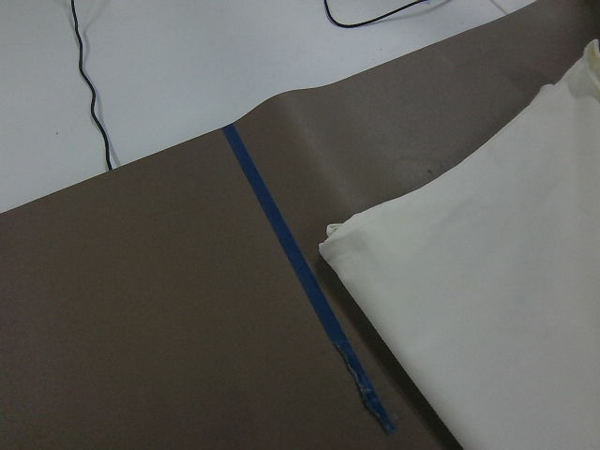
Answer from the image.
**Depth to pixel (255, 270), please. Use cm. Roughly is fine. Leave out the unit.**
30

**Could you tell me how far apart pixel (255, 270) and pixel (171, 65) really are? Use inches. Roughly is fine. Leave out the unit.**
15

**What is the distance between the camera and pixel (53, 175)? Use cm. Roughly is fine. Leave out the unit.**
48

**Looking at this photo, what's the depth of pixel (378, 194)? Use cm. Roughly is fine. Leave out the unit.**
32

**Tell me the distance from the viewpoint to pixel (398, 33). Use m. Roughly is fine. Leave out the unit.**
0.56

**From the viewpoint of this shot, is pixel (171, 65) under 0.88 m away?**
Yep.

